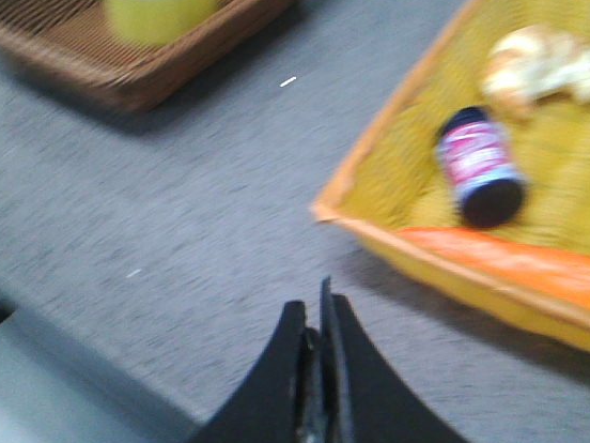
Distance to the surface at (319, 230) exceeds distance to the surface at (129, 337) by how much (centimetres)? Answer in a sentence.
Behind the surface at (129, 337), at a greater camera distance, sits the surface at (319, 230), by 5 cm.

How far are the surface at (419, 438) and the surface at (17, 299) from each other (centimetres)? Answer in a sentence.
The distance of the surface at (419, 438) from the surface at (17, 299) is about 35 cm.

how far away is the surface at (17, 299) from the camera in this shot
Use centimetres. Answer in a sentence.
The surface at (17, 299) is at a depth of 36 cm.

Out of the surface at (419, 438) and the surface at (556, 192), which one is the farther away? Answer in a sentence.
Out of the surface at (419, 438) and the surface at (556, 192), the one further from the camera is the surface at (556, 192).

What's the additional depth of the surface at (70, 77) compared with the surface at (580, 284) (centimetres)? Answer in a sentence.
The range offset of the surface at (70, 77) beyond the surface at (580, 284) is 13 cm.

